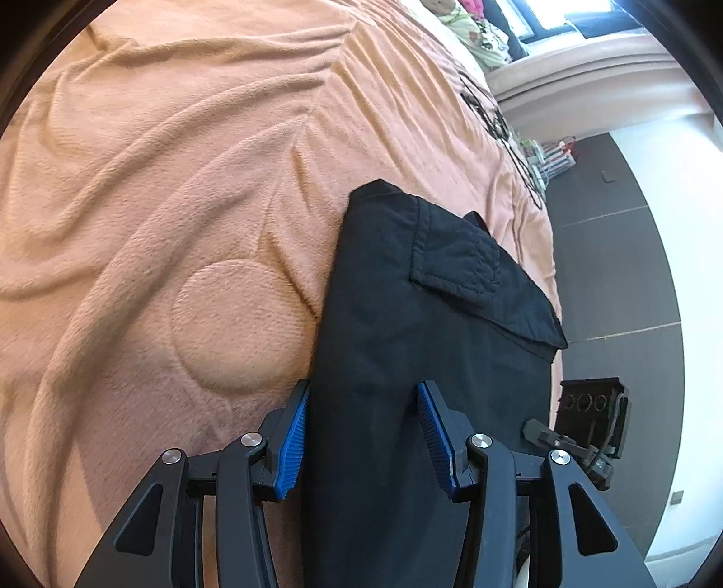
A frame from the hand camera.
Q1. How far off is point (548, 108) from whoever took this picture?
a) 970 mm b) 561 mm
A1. a) 970 mm

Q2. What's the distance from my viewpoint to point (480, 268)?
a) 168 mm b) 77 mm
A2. a) 168 mm

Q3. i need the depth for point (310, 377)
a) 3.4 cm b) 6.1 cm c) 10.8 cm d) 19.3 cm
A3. c) 10.8 cm

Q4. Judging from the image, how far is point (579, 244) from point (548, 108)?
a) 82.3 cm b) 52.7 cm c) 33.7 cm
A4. a) 82.3 cm

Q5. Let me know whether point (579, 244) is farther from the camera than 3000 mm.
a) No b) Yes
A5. a) No

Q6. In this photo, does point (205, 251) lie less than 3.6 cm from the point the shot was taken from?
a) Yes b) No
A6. b) No

